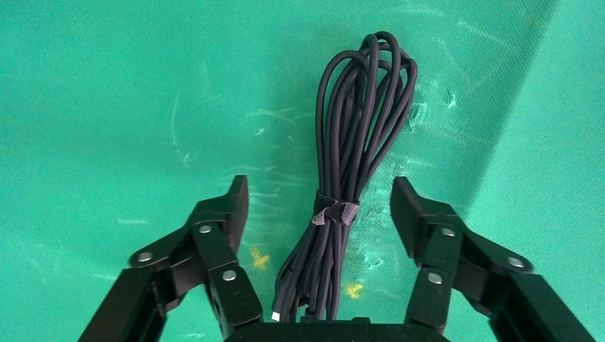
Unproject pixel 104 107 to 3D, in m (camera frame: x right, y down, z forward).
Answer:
(-0.118, -0.040, 0.183)

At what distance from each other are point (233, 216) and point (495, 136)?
0.494ft

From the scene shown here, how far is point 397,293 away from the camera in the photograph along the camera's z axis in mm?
194

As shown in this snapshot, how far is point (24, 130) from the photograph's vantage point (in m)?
0.188

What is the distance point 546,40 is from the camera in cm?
16.5

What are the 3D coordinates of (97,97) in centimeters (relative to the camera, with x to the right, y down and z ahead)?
(-12.2, -4.6, 18.2)

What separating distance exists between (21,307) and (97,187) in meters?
0.106

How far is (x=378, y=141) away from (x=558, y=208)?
0.390ft

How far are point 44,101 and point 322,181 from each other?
6.80 inches

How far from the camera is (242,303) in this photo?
0.267ft

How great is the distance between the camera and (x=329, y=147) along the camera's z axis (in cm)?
16.1

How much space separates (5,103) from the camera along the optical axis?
18.6cm

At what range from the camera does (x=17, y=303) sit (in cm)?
20.9

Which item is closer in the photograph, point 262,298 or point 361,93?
point 361,93

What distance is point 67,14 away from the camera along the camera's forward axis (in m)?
0.175
